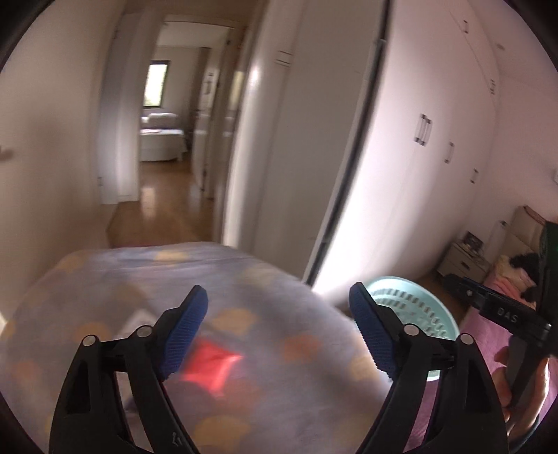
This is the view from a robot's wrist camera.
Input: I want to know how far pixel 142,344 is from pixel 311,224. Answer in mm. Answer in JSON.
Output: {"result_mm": 758}
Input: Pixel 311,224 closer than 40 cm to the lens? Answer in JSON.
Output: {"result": false}
